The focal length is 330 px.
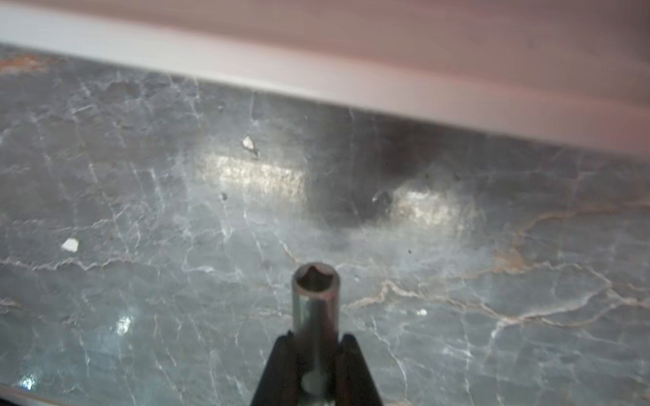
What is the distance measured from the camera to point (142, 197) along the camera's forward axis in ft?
0.445

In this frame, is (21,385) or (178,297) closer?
(178,297)

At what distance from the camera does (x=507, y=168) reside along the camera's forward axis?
0.374 ft

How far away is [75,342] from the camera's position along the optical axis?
18.0cm

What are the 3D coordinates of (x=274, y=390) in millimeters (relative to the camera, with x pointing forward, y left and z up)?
(76, 11, -38)

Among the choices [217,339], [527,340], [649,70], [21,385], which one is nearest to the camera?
[649,70]

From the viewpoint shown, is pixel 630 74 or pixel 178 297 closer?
pixel 630 74

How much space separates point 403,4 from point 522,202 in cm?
7.6

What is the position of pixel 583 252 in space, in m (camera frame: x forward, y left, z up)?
(0.125, -0.093, -0.016)

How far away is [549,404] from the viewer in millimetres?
159

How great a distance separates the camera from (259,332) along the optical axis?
16.0 cm

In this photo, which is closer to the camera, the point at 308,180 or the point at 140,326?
the point at 308,180

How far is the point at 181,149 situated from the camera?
12.4 centimetres

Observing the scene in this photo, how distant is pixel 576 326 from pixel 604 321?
1.0 cm

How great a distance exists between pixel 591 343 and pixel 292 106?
14.8cm

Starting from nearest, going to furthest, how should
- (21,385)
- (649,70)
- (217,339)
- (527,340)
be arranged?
1. (649,70)
2. (527,340)
3. (217,339)
4. (21,385)

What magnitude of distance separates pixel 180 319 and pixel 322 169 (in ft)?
0.341

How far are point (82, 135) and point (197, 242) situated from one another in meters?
0.061

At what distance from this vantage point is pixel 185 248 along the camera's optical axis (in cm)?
14.4

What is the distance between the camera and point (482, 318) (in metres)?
0.143

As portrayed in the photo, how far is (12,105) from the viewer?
12.4 cm

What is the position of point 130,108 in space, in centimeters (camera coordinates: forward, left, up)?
(12.0, 7.4, 3.4)

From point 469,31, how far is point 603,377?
0.481 ft
